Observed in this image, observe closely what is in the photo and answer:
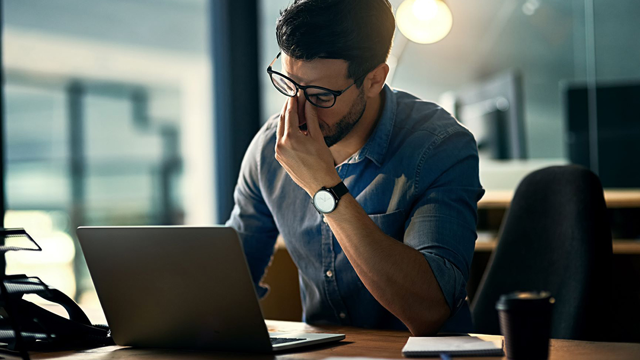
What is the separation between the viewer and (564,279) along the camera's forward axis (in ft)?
4.78

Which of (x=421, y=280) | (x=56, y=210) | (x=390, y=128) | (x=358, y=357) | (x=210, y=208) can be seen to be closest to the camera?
(x=358, y=357)

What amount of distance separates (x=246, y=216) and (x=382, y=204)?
1.29 ft

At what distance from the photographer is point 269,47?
3.39 m

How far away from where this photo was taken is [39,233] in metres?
2.65

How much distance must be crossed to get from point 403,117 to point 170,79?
219cm

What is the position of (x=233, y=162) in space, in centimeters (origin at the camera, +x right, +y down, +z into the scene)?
(-43, -8, 320)

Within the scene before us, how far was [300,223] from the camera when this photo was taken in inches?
59.7

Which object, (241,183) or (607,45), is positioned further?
(607,45)

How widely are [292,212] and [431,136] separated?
0.38 meters

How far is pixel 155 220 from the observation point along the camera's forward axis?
10.8ft

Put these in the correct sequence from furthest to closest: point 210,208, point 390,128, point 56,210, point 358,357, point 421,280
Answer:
1. point 210,208
2. point 56,210
3. point 390,128
4. point 421,280
5. point 358,357

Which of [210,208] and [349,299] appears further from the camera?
[210,208]

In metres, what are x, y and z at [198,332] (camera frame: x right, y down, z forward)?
(-0.19, 0.24, 1.03)

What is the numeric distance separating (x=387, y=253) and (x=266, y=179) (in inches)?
19.2

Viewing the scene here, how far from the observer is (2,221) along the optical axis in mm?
2070

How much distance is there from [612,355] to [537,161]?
8.84 ft

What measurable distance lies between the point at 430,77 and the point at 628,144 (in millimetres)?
1117

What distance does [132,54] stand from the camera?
3.15 m

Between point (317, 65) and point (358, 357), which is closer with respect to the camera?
point (358, 357)

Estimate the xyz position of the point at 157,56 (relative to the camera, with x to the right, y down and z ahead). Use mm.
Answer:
(-846, -643, 3348)

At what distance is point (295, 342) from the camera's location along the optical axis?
41.5 inches

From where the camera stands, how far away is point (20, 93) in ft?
8.10
